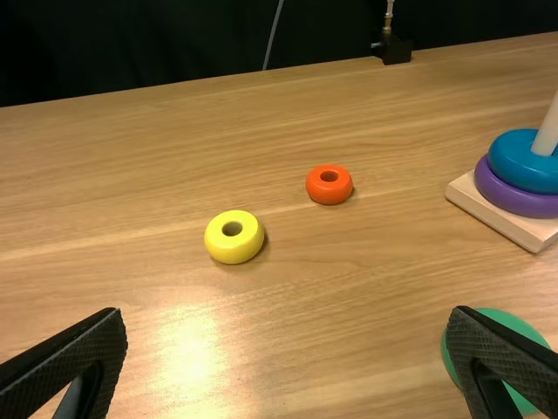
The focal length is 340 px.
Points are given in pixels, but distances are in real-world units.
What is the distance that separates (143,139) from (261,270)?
27.1 centimetres

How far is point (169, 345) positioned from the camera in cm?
22.7

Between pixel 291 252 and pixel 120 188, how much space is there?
0.207m

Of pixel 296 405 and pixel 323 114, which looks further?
pixel 323 114

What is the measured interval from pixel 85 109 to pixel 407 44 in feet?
1.694

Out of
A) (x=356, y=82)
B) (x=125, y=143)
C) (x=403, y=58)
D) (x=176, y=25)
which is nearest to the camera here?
(x=125, y=143)

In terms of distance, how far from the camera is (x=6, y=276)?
11.11 inches

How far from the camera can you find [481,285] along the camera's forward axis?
0.241 meters

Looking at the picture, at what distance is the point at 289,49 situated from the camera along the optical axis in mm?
704

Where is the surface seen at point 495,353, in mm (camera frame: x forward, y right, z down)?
(65, 41, 28)

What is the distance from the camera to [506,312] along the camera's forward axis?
20.4cm

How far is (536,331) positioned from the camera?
0.214 metres

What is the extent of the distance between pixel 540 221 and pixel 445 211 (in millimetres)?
69

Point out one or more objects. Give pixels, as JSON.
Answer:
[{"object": "purple ring", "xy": [506, 195]}, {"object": "peg", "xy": [547, 131]}, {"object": "dark blue ring", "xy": [522, 161]}]

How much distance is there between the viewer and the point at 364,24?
2.254 feet

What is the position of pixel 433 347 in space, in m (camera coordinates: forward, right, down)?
(0.212, 0.095, 0.088)

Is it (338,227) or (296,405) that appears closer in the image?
(296,405)

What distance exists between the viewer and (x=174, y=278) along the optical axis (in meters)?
0.268
